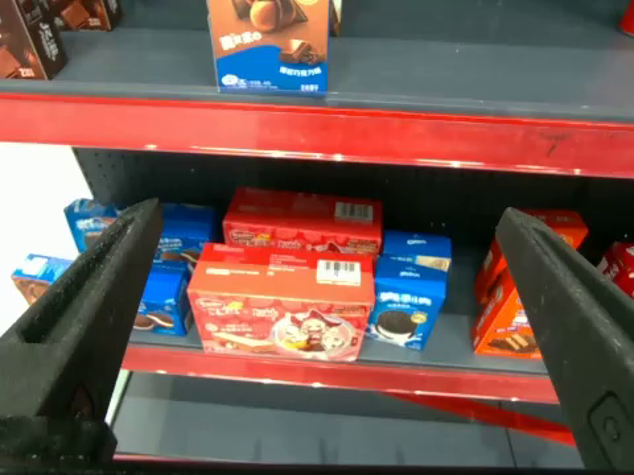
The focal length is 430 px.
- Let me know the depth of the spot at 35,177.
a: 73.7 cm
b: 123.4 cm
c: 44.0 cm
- a
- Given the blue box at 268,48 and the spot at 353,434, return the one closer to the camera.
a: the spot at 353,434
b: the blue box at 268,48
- b
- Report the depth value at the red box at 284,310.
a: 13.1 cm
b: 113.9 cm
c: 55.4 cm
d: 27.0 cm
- c
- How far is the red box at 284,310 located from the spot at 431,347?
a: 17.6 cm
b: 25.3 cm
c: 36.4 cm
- b
